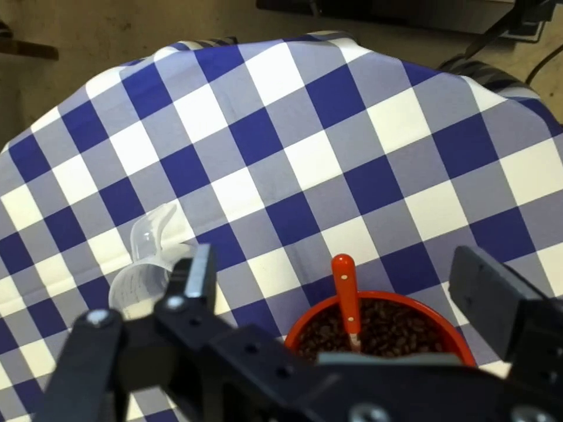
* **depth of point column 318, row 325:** 399 mm
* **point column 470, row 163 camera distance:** 384 mm
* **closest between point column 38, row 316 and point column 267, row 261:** point column 267, row 261
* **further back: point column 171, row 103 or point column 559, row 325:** point column 171, row 103
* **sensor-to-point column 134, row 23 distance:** 1214 mm
